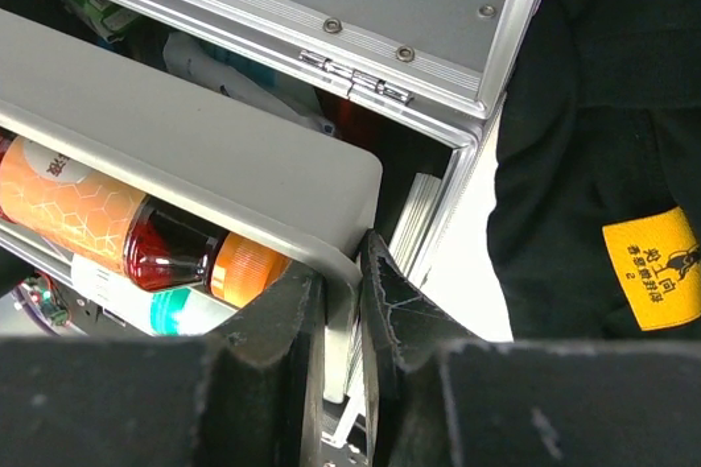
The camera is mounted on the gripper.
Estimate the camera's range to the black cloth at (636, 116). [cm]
It's 18.7 centimetres away.
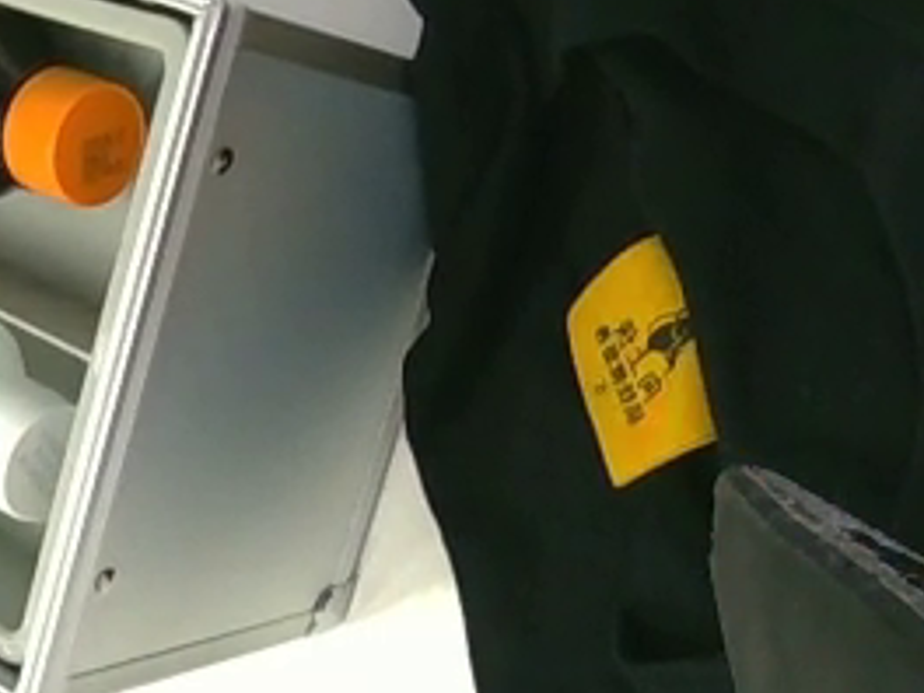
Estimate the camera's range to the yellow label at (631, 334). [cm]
It's 29.2 centimetres away.
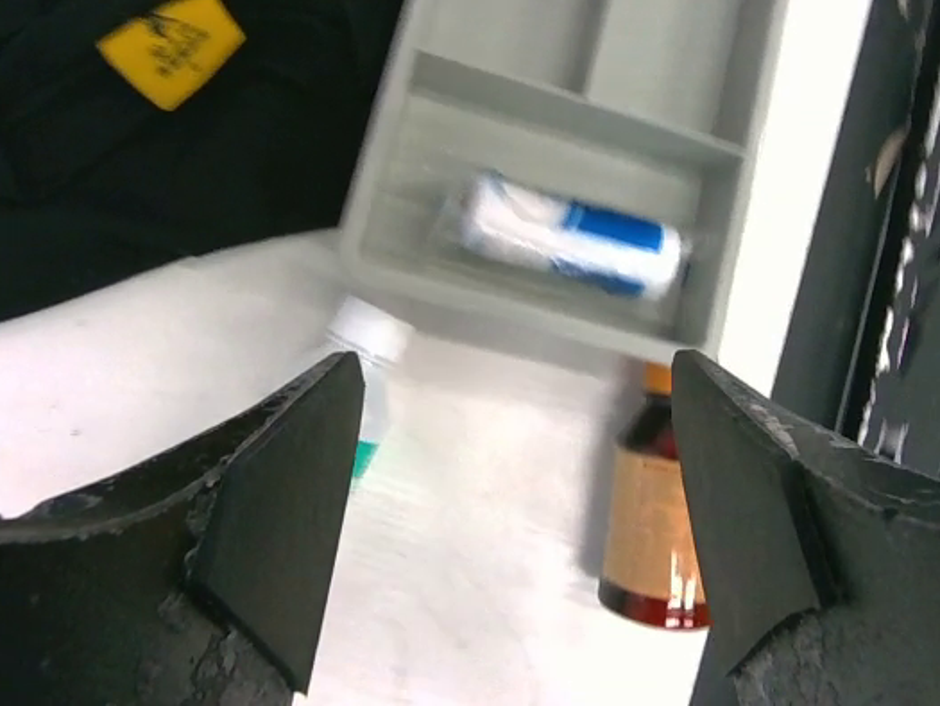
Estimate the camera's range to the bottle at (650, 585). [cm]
It's 24.8 centimetres away.
